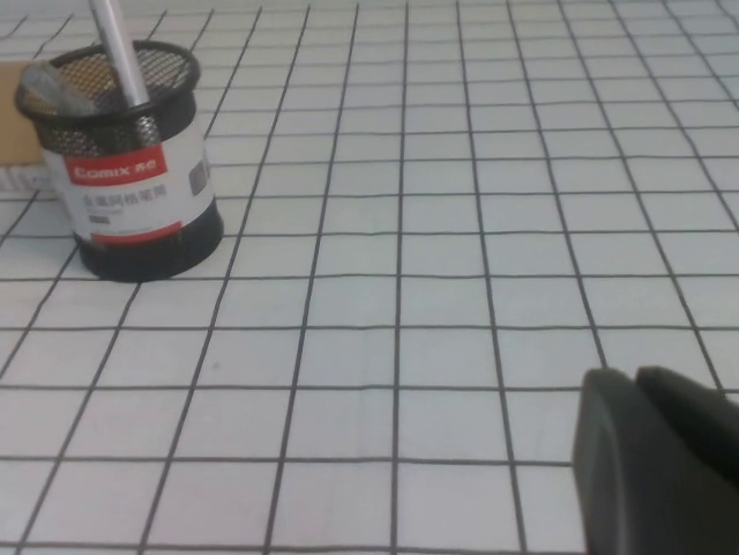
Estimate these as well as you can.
Q1. what is distance of the spot at (576,242) to the camera
A1. 15.4 in.

Q2. what is distance of the spot at (561,522) to the camera
A2. 10.3 in.

Q3. what is distance of the spot at (239,399) to the camera
A3. 12.5 in.

Q4. what is distance of the spot at (125,195) to the camera
A4. 13.9 in.

Q5. what is distance of the spot at (136,283) to the camera
A5. 15.2 in.

Q6. what is distance of the spot at (199,202) to the camera
A6. 15.3 in.

